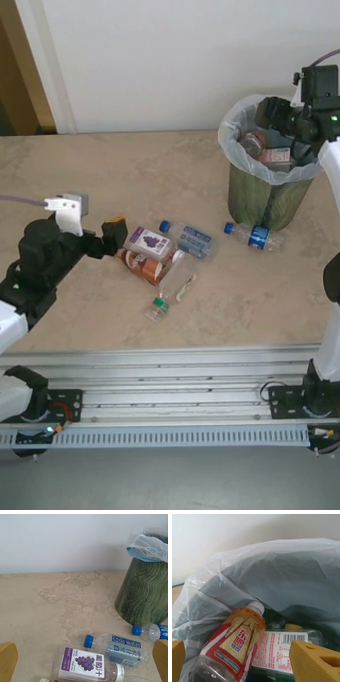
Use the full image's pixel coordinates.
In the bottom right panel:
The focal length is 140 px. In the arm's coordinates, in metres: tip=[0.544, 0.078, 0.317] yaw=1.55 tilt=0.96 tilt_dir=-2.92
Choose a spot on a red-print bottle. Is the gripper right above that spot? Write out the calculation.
Red-print bottle: at (282, 652)
Spot straight below the gripper: (265, 656)
Offset right in the picture: about 0.024 m
Offset up in the picture: about 0.004 m
Picture right, in the arm's axes = (cos(yaw), sin(yaw)) = (cos(1.55), sin(1.55)) = (0.021, 1.000)
Picture up, in the arm's axes = (-sin(yaw), cos(yaw)) = (-1.000, 0.021)
Move = offset right * picture right + offset up * picture up = 0.024 * (0.021, 1.000) + 0.004 * (-1.000, 0.021) = (-0.003, 0.024) m
Goal = tip + move = (0.544, 0.078) + (-0.003, 0.024) = (0.541, 0.102) m
Distance to move = sqrt((-0.003)^2 + 0.024^2) = 0.024 m
Lined up (within 0.02 m)? 0.024 >= 0.02, so no
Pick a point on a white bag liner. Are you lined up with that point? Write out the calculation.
White bag liner: at (247, 559)
Spot straight below the gripper: (265, 656)
Offset right in the picture: about 0.003 m
Offset up in the picture: about 0.098 m
Picture right, in the arm's axes = (cos(yaw), sin(yaw)) = (cos(1.55), sin(1.55)) = (0.021, 1.000)
Picture up, in the arm's axes = (-sin(yaw), cos(yaw)) = (-1.000, 0.021)
Move = offset right * picture right + offset up * picture up = 0.003 * (0.021, 1.000) + 0.098 * (-1.000, 0.021) = (-0.098, 0.005) m
Goal = tip + move = (0.544, 0.078) + (-0.098, 0.005) = (0.446, 0.083) m
Distance to move = sqrt((-0.098)^2 + 0.005^2) = 0.098 m
Lined up (within 0.02 m)? 0.098 >= 0.02, so no
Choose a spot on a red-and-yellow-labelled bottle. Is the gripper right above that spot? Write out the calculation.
Red-and-yellow-labelled bottle: at (237, 643)
Spot straight below the gripper: (265, 656)
Offset right in the picture: about -0.025 m
Offset up in the picture: about 0.012 m
Picture right, in the arm's axes = (cos(yaw), sin(yaw)) = (cos(1.55), sin(1.55)) = (0.021, 1.000)
Picture up, in the arm's axes = (-sin(yaw), cos(yaw)) = (-1.000, 0.021)
Move = offset right * picture right + offset up * picture up = -0.025 * (0.021, 1.000) + 0.012 * (-1.000, 0.021) = (-0.013, -0.025) m
Goal = tip + move = (0.544, 0.078) + (-0.013, -0.025) = (0.531, 0.053) m
Distance to move = sqrt((-0.013)^2 + (-0.025)^2) = 0.028 m
Lined up (within 0.02 m)? 0.028 >= 0.02, so no
